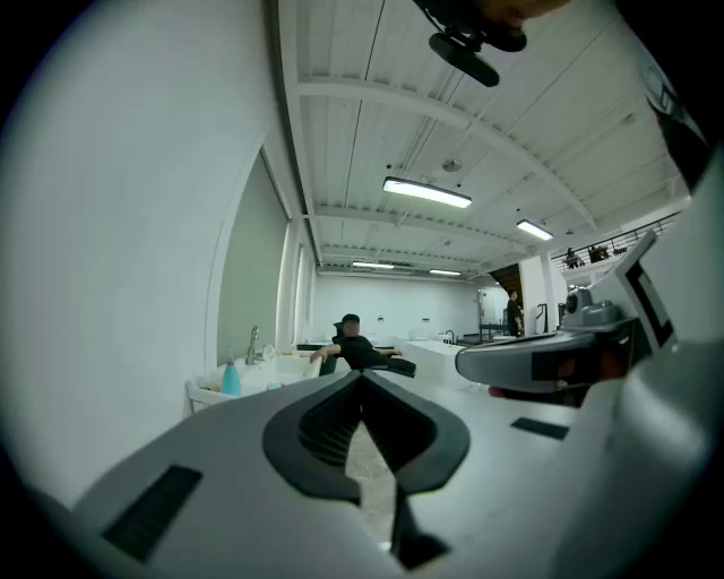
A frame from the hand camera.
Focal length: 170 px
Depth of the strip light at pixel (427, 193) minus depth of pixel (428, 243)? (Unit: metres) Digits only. -2.17
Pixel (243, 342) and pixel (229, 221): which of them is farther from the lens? pixel (243, 342)
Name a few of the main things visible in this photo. Gripper jaws, sink, faucet, blue bottle, ceiling lights, people
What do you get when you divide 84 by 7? Dividing 84 by 7 gives 12.
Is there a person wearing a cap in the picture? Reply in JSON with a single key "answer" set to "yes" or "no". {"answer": "yes"}
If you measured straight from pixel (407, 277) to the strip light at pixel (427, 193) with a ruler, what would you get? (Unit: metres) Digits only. 3.19
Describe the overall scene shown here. A wide fisheye view looks past a dark gripper into a bright white room with a beamed ceiling. A person in dark clothes is near a white sink on the left, and another person stands farther back on the right. A railing can be seen at an upper level on the right side.
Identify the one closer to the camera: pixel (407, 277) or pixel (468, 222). pixel (468, 222)
